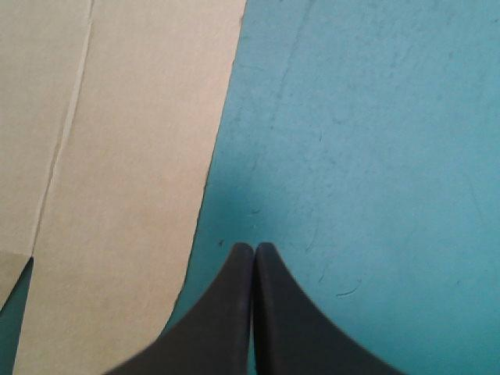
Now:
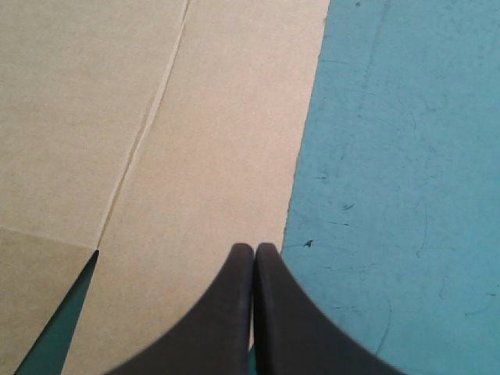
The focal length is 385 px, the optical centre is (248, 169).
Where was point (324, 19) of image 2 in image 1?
[241, 18]
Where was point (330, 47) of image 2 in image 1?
[245, 50]
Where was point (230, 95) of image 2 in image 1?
[144, 106]
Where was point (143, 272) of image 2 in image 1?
[73, 275]
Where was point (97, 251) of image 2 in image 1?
[32, 257]
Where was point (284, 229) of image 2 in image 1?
[194, 235]
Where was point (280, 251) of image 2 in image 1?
[190, 255]
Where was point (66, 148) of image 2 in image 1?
out of view
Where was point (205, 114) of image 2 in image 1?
[120, 126]
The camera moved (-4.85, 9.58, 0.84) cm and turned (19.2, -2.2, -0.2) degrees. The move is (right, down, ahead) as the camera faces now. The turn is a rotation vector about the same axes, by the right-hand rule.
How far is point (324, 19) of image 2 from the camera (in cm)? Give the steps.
Match in image 1: (241, 18)
Lens distortion: small
Without the rotation = (241, 18) rotated by (-19.2, 2.2, 0.2) degrees = (256, 154)
Shift in y = 154 - 19 = 135 px
Pixels from centre = 154 - 169 = -15 px
Depth = (focal length × move down - pixels from centre × move ahead) / shift = (385 × 9.58 - (-15) × 0.84) / 135 = (3688.3 - (-12.6)) / 135 = 3700.9 / 135 = 27.4 cm
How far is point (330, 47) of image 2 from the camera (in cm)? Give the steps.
Match in image 1: (245, 50)
Lens distortion: small
Without the rotation = (245, 50) rotated by (-19.2, 2.2, 0.2) degrees = (260, 183)
Shift in y = 183 - 47 = 136 px
Pixels from centre = 183 - 169 = 14 px
Depth = (focal length × move down - pixels from centre × move ahead) / shift = (385 × 9.58 - 14 × 0.84) / 136 = (3688.3 - 11.76) / 136 = 3676.54 / 136 = 27.0 cm
